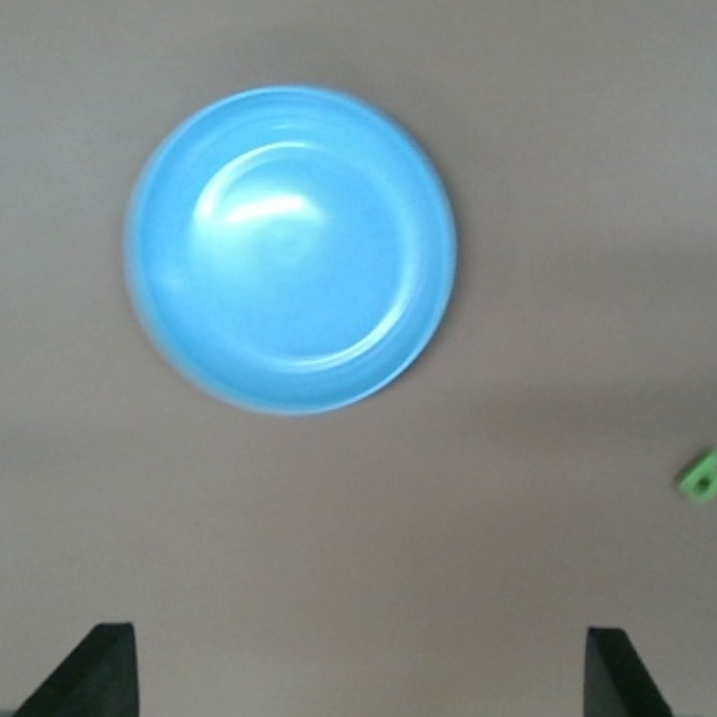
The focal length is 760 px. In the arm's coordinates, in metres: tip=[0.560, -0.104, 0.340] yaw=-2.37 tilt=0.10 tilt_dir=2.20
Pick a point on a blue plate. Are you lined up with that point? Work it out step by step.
Blue plate: at (290, 228)
Going straight down, the gripper lands at: (399, 378)
Offset right in the picture: about -0.066 m
Offset up in the picture: about 0.100 m
Picture right, in the arm's axes = (cos(yaw), sin(yaw)) = (cos(-2.37), sin(-2.37)) = (-0.717, -0.697)
Picture up, in the arm's axes = (-sin(yaw), cos(yaw)) = (0.697, -0.717)
Move = offset right * picture right + offset up * picture up = -0.066 * (-0.717, -0.697) + 0.100 * (0.697, -0.717) = (0.117, -0.026) m
New position = tip + move = (0.560, -0.104) + (0.117, -0.026) = (0.677, -0.130) m
Length of the move = sqrt(0.117^2 + (-0.026)^2) = 0.120 m
Lined up (within 0.02 m)? 0.120 >= 0.02, so no
